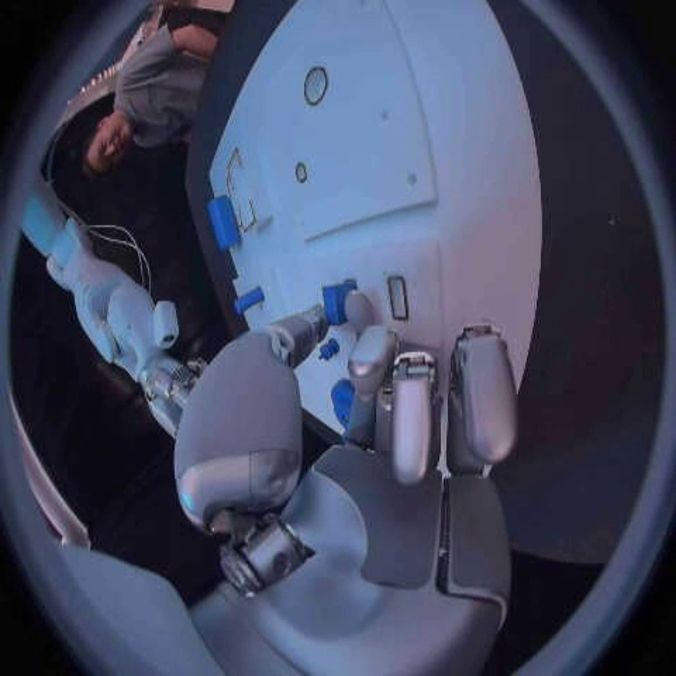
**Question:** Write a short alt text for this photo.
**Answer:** A robot hand reaches over a white surface with several blue pieces on it while a person stands in the background.

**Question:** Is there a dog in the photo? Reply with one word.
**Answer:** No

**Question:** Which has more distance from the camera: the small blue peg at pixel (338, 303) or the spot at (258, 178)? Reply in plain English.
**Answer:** Depth comparison of the spot at (258, 178) and the small blue peg at pixel (338, 303): the farther is the spot at (258, 178).

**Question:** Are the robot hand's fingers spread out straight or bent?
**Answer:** Bent

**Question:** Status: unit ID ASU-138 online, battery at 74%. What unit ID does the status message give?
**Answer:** The unit ID is ASU-138.

